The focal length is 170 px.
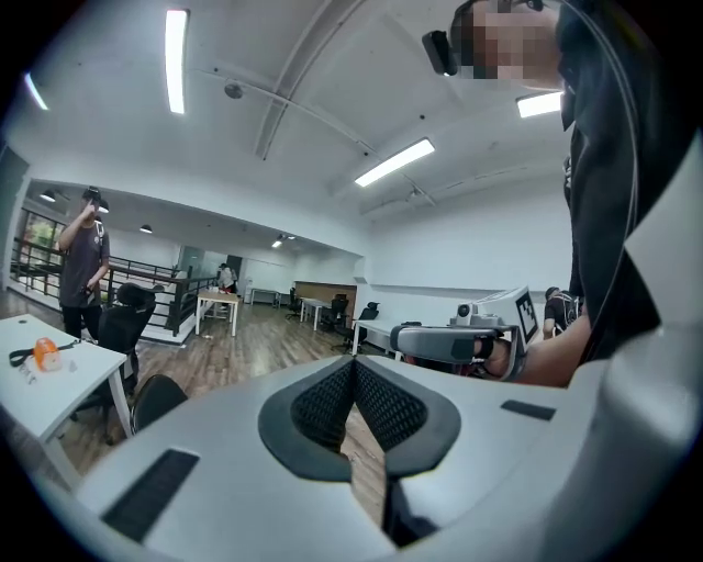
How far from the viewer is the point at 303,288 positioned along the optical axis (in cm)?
665.5

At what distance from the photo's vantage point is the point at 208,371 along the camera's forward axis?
4.860 ft

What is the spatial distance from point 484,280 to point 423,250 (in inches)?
46.96

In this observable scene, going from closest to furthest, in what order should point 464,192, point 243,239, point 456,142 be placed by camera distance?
point 456,142
point 464,192
point 243,239

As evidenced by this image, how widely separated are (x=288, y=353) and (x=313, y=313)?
3.638 meters

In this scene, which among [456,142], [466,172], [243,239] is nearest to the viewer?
[456,142]

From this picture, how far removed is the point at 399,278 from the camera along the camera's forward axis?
10.705ft

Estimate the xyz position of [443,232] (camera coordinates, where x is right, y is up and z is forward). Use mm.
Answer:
(1622, 781, 2633)

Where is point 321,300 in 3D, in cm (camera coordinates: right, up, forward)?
(-101.2, -82.0, 566.9)

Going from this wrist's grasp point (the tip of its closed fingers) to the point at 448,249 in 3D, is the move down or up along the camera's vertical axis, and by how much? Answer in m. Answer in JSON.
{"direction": "up", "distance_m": 0.507}

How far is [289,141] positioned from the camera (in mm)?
2074

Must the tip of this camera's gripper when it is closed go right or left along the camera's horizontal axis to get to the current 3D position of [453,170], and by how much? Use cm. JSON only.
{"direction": "right", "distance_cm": 155.5}

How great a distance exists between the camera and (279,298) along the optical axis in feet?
20.691

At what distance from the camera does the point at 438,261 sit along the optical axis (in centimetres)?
265.1

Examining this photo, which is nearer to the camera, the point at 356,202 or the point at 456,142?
the point at 456,142

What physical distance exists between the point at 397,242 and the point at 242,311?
17.743ft

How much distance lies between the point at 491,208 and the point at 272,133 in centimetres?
347.9

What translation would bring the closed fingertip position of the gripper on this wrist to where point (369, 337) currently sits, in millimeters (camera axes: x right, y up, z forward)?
(449, -1405, 3701)

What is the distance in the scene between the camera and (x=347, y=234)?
361.4cm

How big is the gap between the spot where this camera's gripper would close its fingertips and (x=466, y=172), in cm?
304.4

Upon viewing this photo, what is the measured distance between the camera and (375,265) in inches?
150.53

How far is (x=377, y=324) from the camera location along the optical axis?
2.733m

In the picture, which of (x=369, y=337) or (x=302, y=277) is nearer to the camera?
(x=369, y=337)

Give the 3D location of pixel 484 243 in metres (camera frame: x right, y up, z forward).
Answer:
(2.017, 0.504, 2.067)

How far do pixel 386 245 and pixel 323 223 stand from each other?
1453 millimetres

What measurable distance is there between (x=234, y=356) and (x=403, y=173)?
372.4cm
